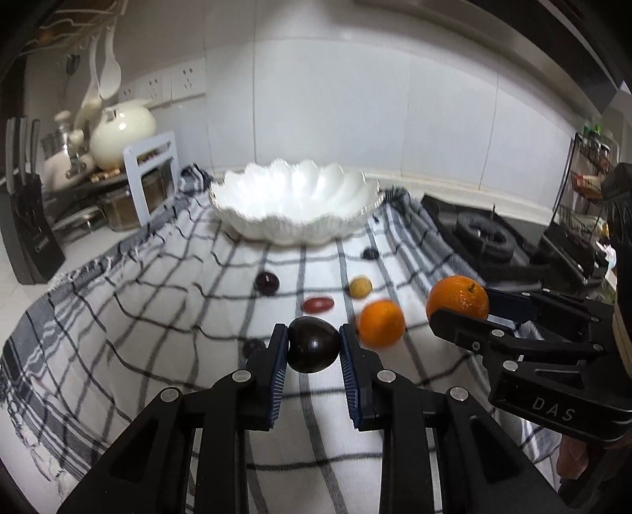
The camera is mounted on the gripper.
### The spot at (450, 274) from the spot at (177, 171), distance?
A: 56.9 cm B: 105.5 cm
A

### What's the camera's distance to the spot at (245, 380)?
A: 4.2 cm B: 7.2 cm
B

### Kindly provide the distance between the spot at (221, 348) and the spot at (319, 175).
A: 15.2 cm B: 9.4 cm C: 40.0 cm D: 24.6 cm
C

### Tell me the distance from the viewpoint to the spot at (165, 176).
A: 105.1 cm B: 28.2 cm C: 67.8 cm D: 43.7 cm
D

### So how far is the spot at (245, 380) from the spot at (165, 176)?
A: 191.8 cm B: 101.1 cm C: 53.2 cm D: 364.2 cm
C

